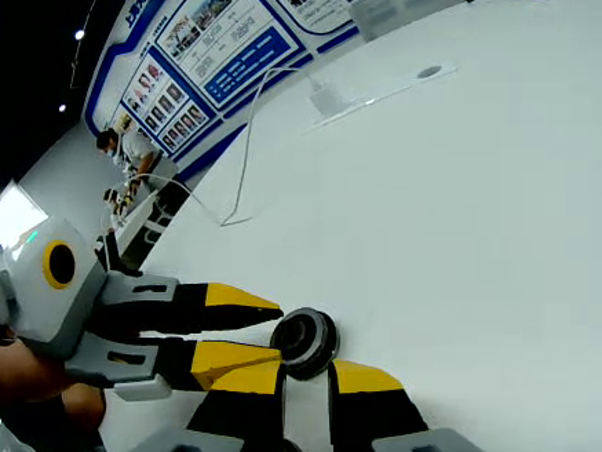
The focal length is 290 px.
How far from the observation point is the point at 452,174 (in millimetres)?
199

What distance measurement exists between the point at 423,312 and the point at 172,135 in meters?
3.512

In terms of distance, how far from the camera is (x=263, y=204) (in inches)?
15.26

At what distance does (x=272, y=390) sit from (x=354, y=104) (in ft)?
1.484

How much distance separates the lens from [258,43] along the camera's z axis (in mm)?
1983

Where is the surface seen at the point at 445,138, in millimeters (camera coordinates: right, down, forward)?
(131, -80, 234)

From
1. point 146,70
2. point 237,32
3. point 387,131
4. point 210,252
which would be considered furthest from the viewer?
point 146,70

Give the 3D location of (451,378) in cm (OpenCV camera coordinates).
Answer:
(6.9, 7.1, 10.9)

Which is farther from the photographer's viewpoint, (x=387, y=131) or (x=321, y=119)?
(x=321, y=119)

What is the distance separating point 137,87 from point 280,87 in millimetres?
1777

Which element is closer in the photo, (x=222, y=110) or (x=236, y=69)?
(x=236, y=69)

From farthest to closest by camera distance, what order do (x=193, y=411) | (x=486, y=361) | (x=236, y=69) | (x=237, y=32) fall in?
1. (x=236, y=69)
2. (x=237, y=32)
3. (x=193, y=411)
4. (x=486, y=361)

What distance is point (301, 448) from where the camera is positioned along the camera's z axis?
0.127m

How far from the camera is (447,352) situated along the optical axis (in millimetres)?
120

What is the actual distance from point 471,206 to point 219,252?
1.009ft

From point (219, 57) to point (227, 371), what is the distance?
2641 mm

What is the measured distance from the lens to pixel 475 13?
17.88 inches

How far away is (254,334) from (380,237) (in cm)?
12.4

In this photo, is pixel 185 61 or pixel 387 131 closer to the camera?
pixel 387 131

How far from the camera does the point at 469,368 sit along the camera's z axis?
106mm

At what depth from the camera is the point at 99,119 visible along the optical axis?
3.257 meters

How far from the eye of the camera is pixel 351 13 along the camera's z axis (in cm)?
79.2

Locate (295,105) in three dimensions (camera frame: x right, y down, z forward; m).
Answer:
(-0.015, -0.312, 0.710)
